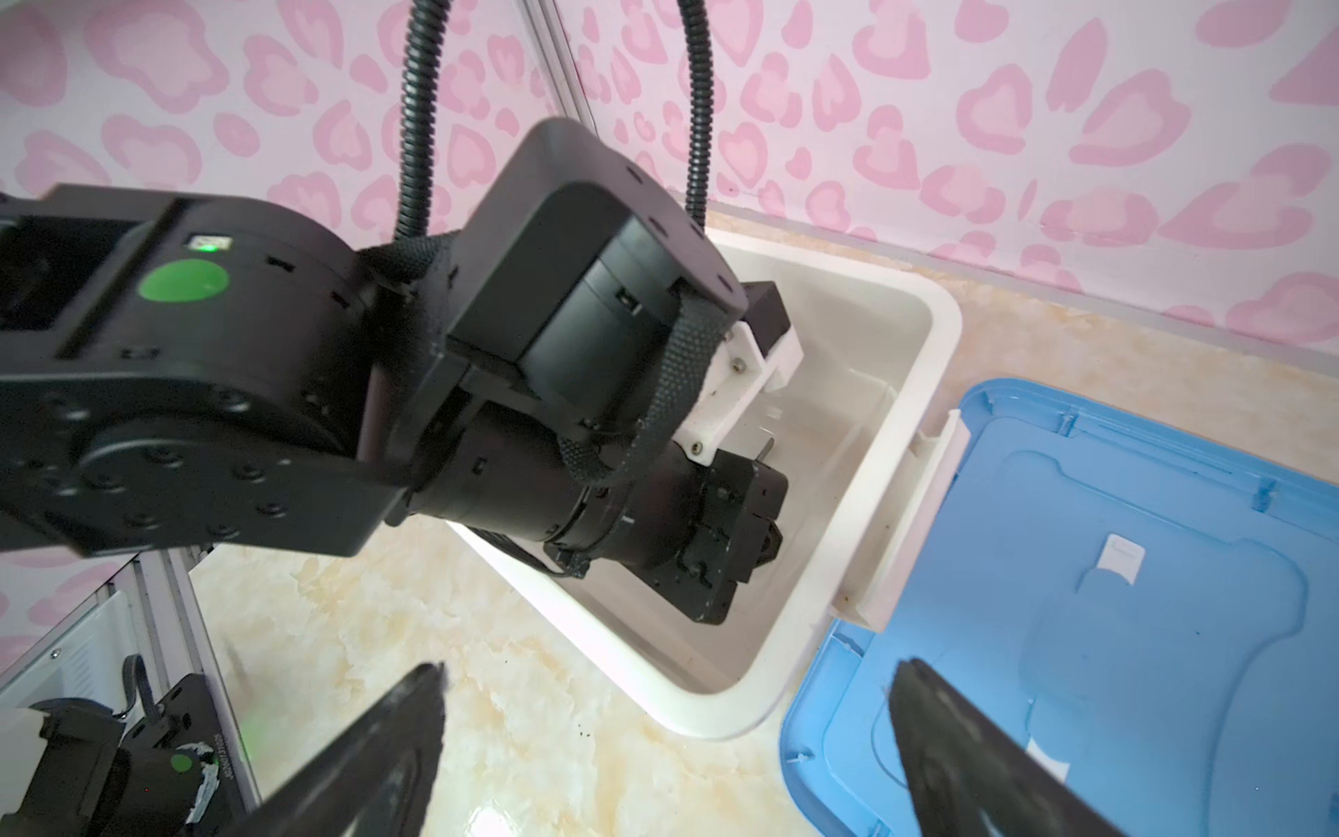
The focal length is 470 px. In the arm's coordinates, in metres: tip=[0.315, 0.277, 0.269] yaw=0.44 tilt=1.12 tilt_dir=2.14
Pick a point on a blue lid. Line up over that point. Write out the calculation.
Blue lid: pixel (1160, 579)
Going straight down, the gripper lands at: (727, 731)
Offset right in the image: about 0.252 m
Offset up in the image: about 0.079 m
Image right, in the arm's axes = (cos(yaw), sin(yaw)) = (cos(0.44), sin(0.44)) = (0.905, 0.426)
Image up, in the arm's axes = (-sin(yaw), cos(yaw)) = (-0.426, 0.905)
Move = offset right * image right + offset up * image up = 0.252 * (0.905, 0.426) + 0.079 * (-0.426, 0.905) = (0.194, 0.179) m
Target = tip + move = (0.315, 0.277) + (0.194, 0.179) = (0.509, 0.456) m
Distance to move = sqrt(0.194^2 + 0.179^2) = 0.264 m
Lined up before the move (within 0.02 m)? 0.264 >= 0.02, so no
